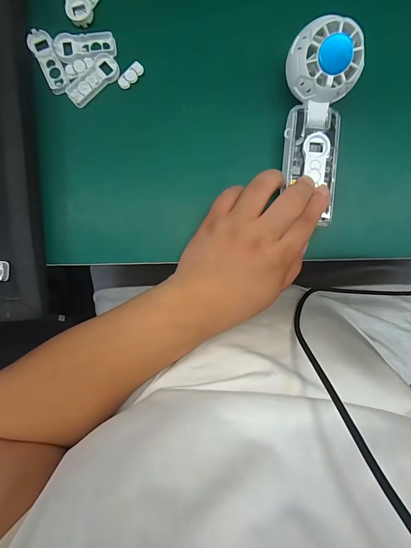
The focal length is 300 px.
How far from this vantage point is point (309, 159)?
0.884 ft

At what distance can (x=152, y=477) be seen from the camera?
0.18 m

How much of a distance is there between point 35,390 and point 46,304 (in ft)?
0.26

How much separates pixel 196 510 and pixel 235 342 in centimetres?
14.2

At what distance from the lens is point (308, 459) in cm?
20.0

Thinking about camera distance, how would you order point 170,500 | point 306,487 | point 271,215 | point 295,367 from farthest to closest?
point 295,367 > point 271,215 > point 306,487 > point 170,500

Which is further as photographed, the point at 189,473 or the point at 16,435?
the point at 16,435

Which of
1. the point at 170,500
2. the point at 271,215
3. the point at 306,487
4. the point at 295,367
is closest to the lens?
the point at 170,500

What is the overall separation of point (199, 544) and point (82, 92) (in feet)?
1.18

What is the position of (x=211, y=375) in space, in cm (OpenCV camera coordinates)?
(0.6, 8.9, 26.1)

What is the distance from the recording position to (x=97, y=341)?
269mm

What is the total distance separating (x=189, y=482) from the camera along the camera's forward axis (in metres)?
0.17

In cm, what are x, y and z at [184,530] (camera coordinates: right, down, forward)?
(-1.1, 13.3, 15.5)

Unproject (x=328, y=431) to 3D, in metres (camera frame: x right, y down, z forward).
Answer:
(0.090, 0.115, 0.218)

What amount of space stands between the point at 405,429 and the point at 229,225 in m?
0.21

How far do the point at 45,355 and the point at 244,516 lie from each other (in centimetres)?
20.2

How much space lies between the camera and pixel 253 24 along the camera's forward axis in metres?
0.35

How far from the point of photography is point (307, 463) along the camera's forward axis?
19.8 centimetres

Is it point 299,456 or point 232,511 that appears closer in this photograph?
point 232,511

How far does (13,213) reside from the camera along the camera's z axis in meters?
0.27

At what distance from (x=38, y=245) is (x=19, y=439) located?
0.17 m

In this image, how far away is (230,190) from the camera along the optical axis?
10.43 inches

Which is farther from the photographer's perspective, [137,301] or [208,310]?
[137,301]
